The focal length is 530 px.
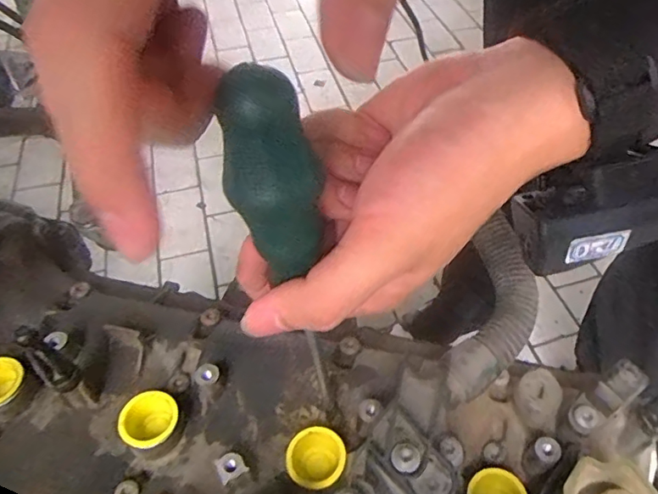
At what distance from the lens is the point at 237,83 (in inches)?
6.19

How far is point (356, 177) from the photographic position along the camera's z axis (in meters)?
0.213

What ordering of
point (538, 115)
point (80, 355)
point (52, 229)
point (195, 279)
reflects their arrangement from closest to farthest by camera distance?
point (538, 115) → point (80, 355) → point (52, 229) → point (195, 279)

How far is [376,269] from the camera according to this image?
18.1cm

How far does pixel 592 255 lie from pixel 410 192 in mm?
85

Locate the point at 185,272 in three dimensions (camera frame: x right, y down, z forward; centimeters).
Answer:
(-29.6, 5.2, 112.3)

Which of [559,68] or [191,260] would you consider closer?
[559,68]

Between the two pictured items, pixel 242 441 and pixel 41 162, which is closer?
pixel 242 441

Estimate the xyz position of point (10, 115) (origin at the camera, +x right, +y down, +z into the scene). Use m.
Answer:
(-0.793, -0.328, 1.386)

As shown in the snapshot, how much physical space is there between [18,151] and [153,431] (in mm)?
1282

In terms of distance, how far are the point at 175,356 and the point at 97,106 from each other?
225 millimetres

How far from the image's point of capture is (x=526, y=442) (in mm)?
272

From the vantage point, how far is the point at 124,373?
305 mm

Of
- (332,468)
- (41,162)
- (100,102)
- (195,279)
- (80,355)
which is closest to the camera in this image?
(100,102)

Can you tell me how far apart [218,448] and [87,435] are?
71mm

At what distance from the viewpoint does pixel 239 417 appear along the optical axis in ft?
0.937

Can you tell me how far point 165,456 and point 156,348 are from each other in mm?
61

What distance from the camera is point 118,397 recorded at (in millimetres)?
298

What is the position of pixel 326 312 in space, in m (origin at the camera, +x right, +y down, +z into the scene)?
(-0.001, 0.023, 0.184)

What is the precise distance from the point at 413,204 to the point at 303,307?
5.2 centimetres

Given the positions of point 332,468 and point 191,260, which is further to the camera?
point 191,260

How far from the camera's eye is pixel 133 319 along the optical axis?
335 mm

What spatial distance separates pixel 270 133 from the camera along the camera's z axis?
0.523 ft
